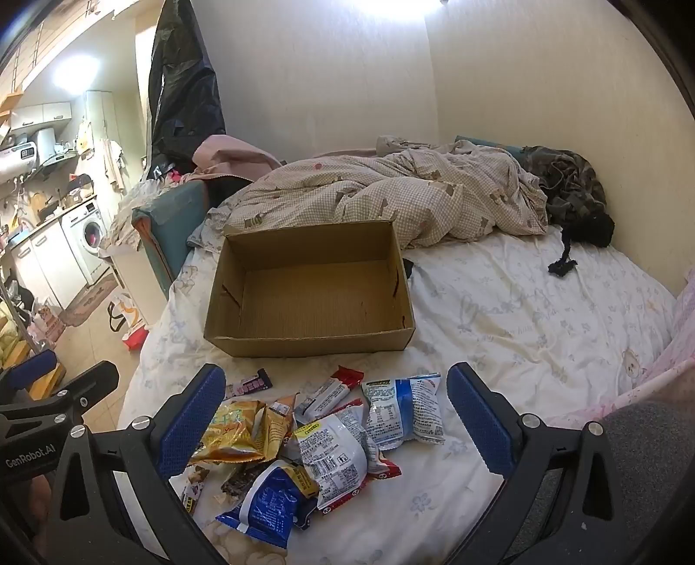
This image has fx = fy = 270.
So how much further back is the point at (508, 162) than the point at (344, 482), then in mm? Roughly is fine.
463 mm
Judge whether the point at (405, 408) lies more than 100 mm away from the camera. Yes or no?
Yes
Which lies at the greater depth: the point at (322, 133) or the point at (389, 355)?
The point at (322, 133)
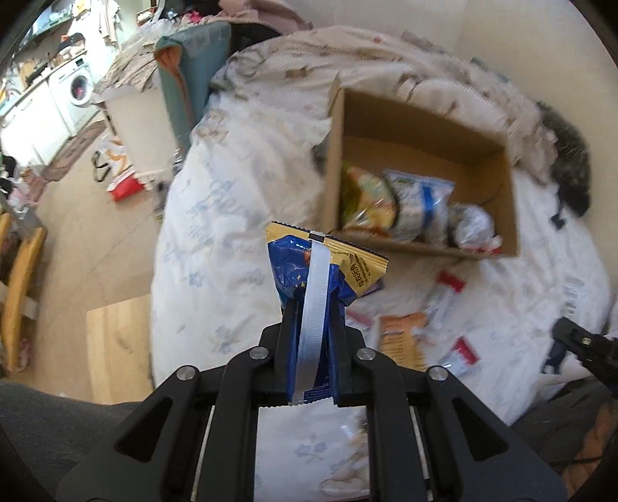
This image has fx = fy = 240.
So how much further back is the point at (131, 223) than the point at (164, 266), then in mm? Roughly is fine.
548 mm
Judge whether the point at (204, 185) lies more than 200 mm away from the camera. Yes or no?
Yes
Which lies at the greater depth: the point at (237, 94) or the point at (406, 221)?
The point at (237, 94)
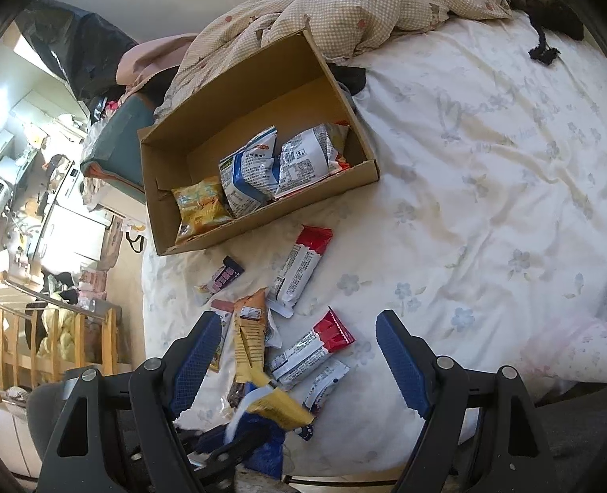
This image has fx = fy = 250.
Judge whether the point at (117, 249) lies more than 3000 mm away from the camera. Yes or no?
No
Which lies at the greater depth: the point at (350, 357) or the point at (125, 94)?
The point at (125, 94)
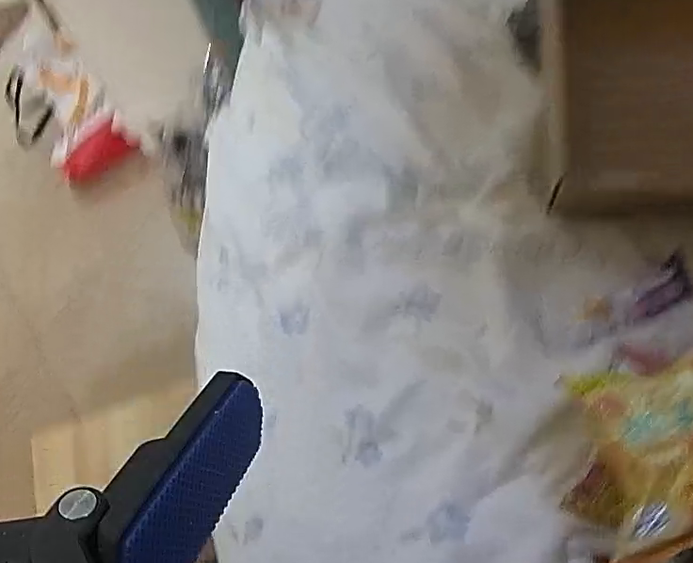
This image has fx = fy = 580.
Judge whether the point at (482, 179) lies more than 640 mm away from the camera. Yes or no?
No
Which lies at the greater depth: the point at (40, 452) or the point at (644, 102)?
The point at (40, 452)
